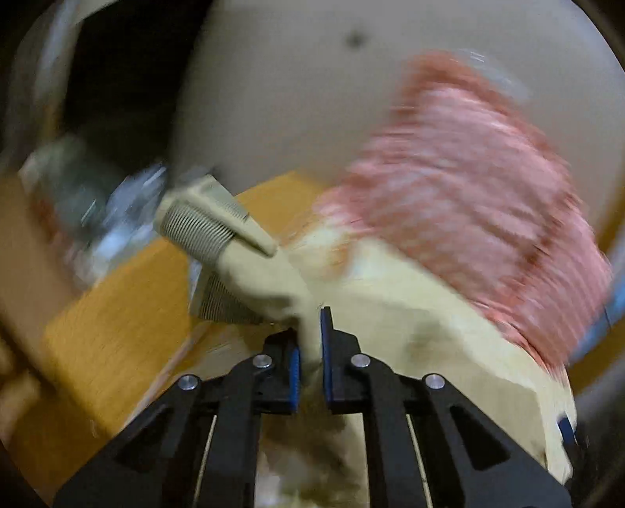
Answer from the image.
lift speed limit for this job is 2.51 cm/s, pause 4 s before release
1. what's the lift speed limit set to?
The lift speed limit is 2.51 cm/s.
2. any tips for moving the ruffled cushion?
grip it gently, avoid snagging the ruffle
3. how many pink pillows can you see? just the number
one
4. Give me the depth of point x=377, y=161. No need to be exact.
approximately 48 centimetres
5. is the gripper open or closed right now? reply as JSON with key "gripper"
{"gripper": "closed"}
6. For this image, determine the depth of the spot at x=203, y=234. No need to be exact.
approximately 8 centimetres
